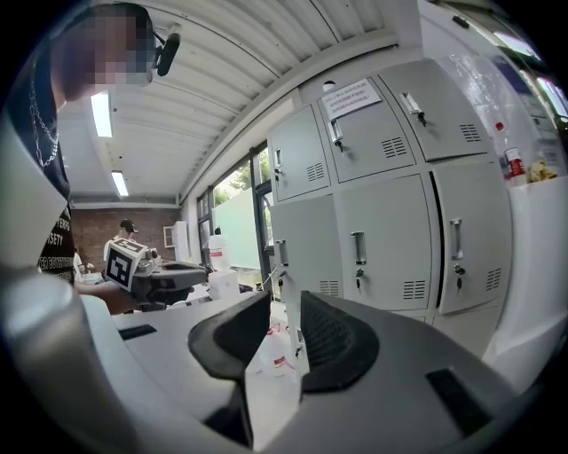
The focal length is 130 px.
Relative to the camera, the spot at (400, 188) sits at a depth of 32.7cm.
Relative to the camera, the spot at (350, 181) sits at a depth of 42.7cm.
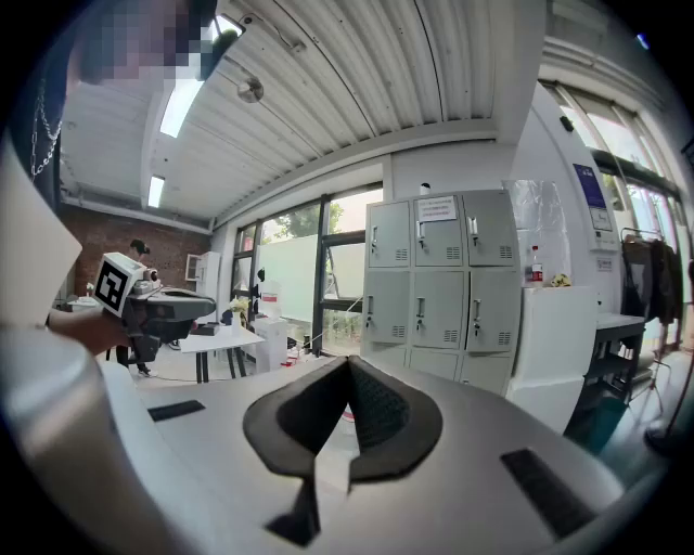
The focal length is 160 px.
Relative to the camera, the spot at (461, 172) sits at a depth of 117.9cm.
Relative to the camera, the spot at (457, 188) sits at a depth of 119.6cm.
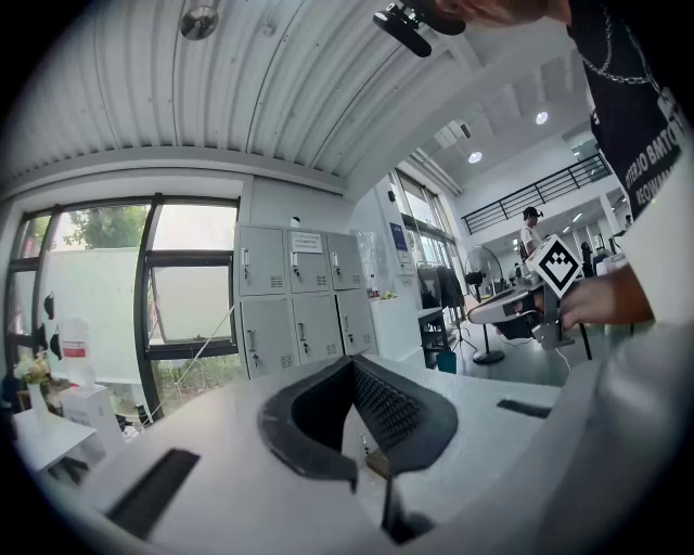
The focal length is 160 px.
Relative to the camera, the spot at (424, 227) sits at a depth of 388.2cm.
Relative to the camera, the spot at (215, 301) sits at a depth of 130.3cm.
